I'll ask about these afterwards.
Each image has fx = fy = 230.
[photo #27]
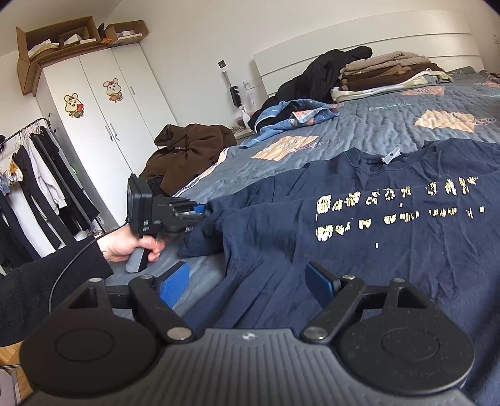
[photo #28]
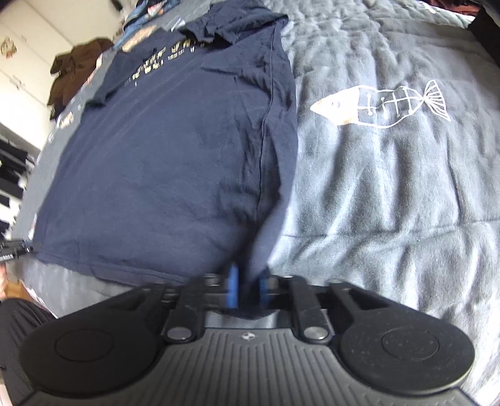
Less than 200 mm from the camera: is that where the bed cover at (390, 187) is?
Yes.
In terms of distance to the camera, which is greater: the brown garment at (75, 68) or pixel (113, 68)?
The brown garment at (75, 68).
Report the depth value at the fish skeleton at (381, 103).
~171 mm.
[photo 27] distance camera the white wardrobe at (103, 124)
~1659 mm.
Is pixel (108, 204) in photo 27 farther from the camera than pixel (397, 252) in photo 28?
Yes.
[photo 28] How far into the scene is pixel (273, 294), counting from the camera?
~100 mm.
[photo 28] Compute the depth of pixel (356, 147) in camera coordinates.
~166 mm.
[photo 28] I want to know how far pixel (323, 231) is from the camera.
~155 mm.
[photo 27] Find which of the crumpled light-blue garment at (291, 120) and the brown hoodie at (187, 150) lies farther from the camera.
The brown hoodie.
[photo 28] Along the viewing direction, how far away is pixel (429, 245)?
~116 mm.
